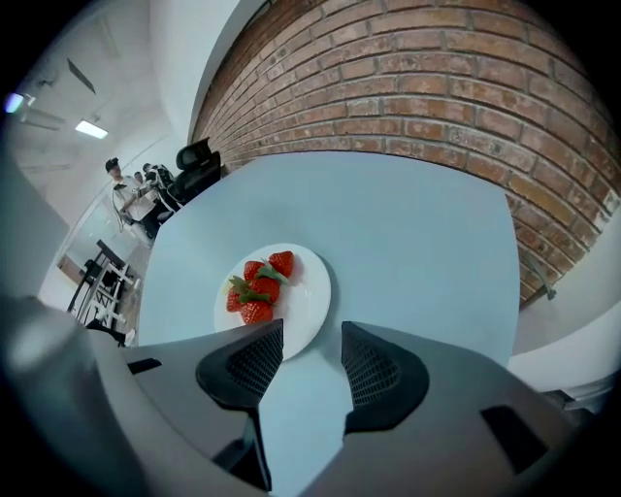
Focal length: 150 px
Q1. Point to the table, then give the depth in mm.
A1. x=408, y=214, 198mm

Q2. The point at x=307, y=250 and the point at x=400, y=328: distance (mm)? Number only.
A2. 135

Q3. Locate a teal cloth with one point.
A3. can't see any teal cloth

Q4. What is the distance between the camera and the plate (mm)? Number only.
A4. 156

